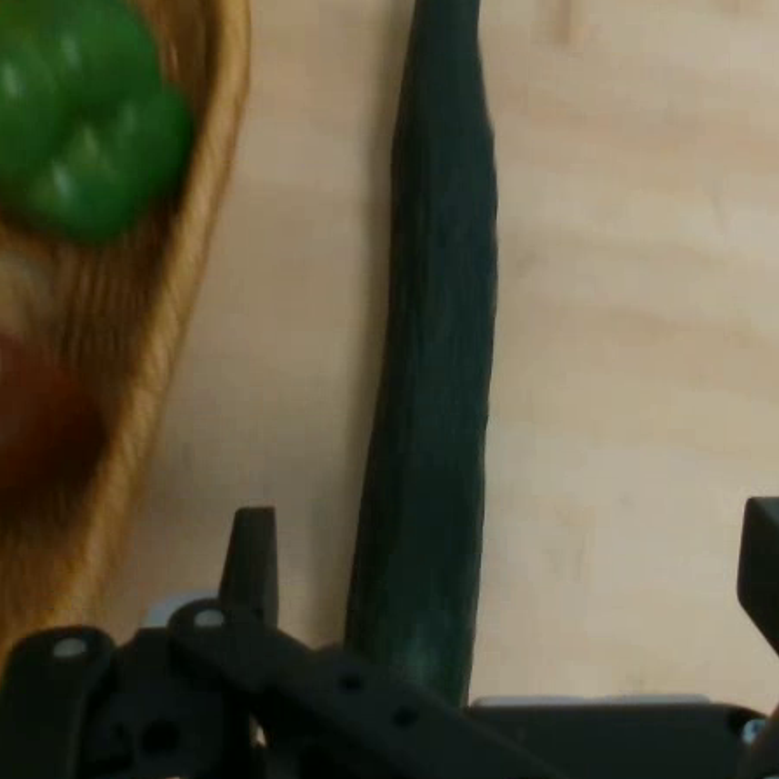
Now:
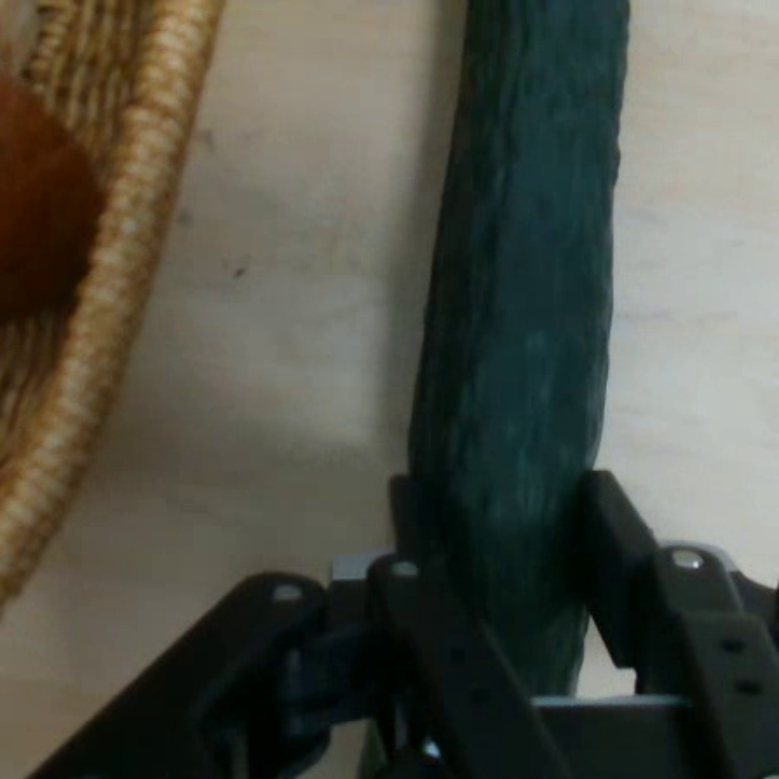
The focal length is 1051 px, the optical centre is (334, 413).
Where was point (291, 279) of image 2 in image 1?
[221, 452]
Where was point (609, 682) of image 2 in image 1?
hidden
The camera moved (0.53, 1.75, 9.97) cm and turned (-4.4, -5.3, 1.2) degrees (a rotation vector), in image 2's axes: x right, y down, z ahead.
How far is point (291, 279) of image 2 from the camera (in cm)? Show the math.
In image 1: (221, 452)
Lens distortion: small
With the camera's turn undone = (221, 452) rotated by (4.4, 5.3, -1.2) degrees = (319, 373)
Shift in y = 373 - 279 = 94 px
Pixels from centre = 373 - 413 = -40 px
Depth = (focal length × move down - pixels from centre × move ahead) / shift = (1051 × 1.75 - (-40) × 9.97) / 94 = (1839.25 - (-398.8)) / 94 = 2238.05 / 94 = 23.8 cm
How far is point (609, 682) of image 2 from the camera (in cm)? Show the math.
In image 1: hidden, so can't triangulate
Estimated depth ≈ 23.8 cm
